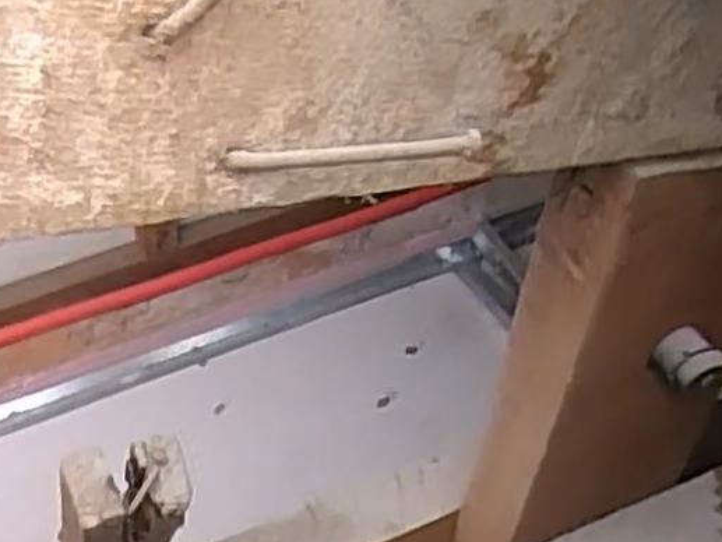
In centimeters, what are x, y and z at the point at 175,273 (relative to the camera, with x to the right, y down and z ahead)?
(-24.7, 0.3, 138.2)

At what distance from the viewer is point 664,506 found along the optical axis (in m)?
0.645

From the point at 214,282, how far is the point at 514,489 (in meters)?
0.874

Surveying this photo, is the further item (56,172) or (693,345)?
(693,345)

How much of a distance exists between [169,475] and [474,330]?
0.941m

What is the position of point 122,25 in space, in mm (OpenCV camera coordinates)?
(-61, -63, 266)

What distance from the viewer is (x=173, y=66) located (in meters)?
0.281

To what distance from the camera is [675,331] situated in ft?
1.708

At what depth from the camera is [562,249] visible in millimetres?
484

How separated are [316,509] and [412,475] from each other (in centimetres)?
7.4

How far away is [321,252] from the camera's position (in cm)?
144.2

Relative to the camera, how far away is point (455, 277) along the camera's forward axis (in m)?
1.531

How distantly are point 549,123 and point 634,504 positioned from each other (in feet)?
1.087

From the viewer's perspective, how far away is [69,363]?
1.319 m

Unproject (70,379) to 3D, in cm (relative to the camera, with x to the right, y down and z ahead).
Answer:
(-37.1, 13.9, 131.0)

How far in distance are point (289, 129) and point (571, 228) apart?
19.1cm

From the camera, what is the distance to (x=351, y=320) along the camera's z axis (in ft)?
4.654

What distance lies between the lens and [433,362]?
1.387 metres

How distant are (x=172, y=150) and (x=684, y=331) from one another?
1.005ft
